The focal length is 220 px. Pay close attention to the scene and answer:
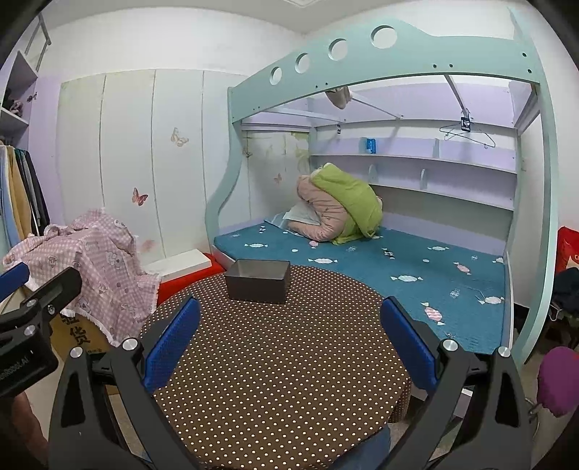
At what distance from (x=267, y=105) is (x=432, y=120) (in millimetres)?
1206

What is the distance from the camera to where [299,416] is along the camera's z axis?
23.5cm

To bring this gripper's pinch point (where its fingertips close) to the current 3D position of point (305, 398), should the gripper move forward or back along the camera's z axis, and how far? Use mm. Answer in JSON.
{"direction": "forward", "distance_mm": 134}

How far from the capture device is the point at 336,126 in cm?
191.2

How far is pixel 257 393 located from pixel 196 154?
5.335 feet

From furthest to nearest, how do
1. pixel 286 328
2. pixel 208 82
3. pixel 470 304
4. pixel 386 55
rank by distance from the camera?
pixel 208 82, pixel 470 304, pixel 386 55, pixel 286 328

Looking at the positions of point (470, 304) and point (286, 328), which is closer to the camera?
point (286, 328)

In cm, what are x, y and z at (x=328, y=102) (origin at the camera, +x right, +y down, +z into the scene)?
(38.4, -130.0, 188.2)

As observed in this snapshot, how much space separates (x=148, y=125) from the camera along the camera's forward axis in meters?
1.197

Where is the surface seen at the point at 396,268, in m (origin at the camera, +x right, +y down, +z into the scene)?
(0.607, 0.187, 1.156)

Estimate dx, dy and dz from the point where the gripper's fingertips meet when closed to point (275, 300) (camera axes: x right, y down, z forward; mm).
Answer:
(-33, 113, 368)

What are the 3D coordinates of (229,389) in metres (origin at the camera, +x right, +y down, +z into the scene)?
(-0.092, 0.240, 0.279)

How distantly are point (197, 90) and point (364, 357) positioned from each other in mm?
1862

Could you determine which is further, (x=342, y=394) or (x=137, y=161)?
(x=137, y=161)

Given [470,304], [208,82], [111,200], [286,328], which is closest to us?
[286,328]

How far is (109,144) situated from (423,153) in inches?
88.07

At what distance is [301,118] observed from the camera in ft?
6.517

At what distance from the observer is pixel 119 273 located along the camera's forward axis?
0.938 metres

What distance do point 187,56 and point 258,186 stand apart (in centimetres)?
132.7

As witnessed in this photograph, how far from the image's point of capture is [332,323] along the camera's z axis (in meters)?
0.424

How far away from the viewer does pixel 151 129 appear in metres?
1.224

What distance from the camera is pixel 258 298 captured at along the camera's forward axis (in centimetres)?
50.4

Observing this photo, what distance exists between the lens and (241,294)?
509 mm

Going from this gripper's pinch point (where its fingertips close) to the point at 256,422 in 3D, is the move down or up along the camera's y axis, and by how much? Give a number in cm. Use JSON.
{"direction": "down", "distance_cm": 22.1}

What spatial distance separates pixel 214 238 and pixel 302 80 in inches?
51.88

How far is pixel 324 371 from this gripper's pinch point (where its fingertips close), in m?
0.264

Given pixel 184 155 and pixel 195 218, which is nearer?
pixel 184 155
